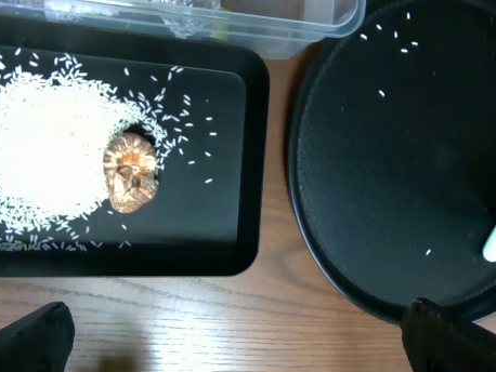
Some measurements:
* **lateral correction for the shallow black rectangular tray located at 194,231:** left
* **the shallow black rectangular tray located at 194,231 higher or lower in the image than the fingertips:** higher
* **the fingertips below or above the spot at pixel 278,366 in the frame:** above
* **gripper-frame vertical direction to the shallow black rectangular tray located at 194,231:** down
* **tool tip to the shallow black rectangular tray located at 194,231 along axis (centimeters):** 20
